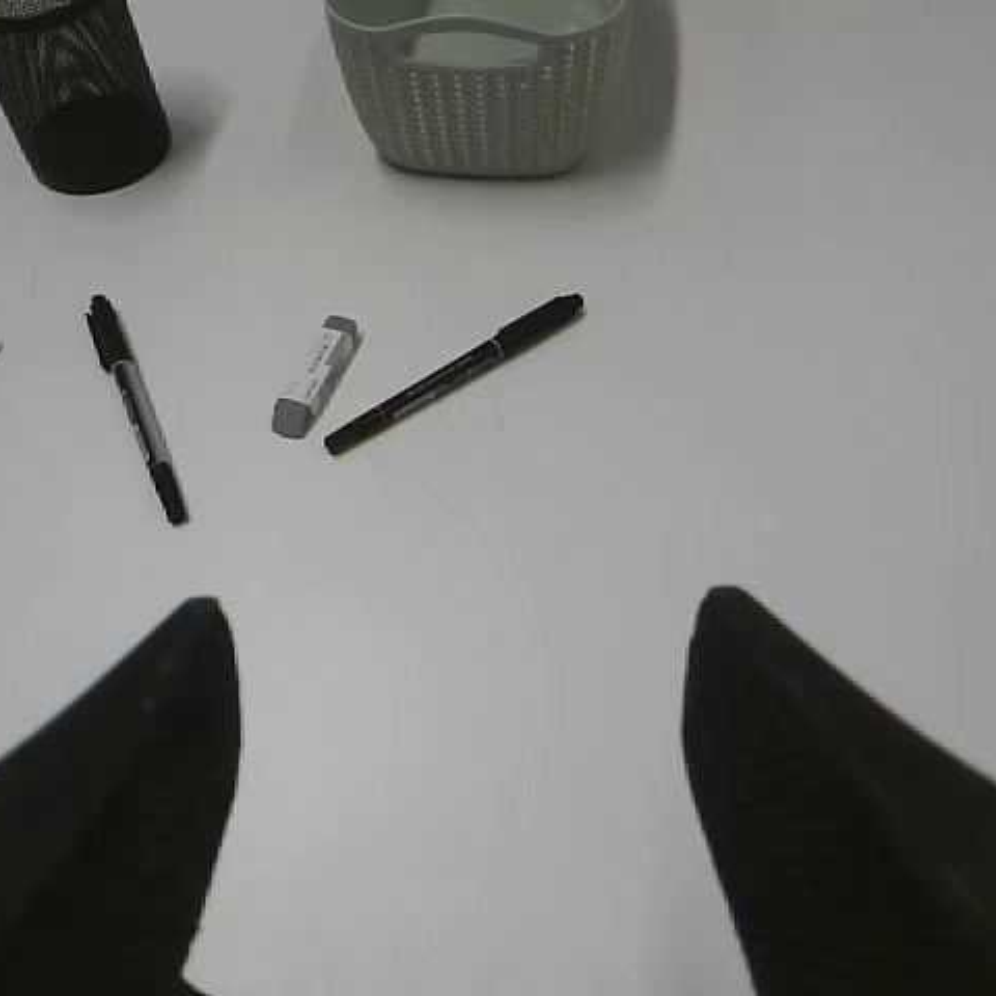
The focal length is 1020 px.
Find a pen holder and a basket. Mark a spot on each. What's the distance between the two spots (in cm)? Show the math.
Pen holder: at (63, 61), depth ≈ 49.4 cm
Basket: at (467, 88), depth ≈ 47.4 cm
Difference in the image plane ≈ 19.5 cm
Depth difference = 49.4 − 47.4 = 2.0 cm
Distance = √(difference in the image plane² + depth difference²) = √(19.5² + 2.0²) = 19.6 cm
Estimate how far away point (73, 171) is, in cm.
53.4
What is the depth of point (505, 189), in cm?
52.6
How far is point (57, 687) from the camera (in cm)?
37.7
